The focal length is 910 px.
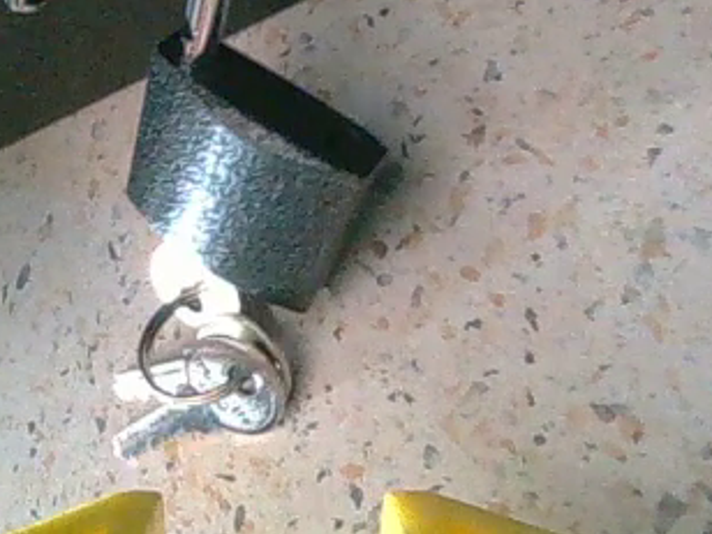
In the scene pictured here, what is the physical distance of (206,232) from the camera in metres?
0.115

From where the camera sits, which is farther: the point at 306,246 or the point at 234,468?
the point at 234,468

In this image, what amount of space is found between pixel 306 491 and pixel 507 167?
0.053 metres

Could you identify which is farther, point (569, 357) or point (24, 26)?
point (24, 26)

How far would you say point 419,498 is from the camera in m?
0.089

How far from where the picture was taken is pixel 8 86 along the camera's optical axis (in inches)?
6.22

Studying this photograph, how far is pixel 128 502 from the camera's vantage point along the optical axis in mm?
87

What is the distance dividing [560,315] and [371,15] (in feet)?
0.174

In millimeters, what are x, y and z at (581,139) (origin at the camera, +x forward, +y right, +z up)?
(112, 27, 16)

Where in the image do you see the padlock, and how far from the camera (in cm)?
(243,193), 11.0 cm

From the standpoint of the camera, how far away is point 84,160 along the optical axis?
16.9 centimetres

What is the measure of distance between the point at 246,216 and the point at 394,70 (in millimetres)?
34

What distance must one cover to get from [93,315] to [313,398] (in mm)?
52

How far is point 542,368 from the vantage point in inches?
4.41

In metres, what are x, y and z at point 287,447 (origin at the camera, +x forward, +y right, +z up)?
(0.132, -0.010, -0.026)

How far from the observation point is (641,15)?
11.0 cm

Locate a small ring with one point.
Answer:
(213, 373)

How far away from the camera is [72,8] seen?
0.444 feet

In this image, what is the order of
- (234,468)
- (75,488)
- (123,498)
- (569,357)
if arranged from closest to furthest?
(123,498) → (569,357) → (234,468) → (75,488)
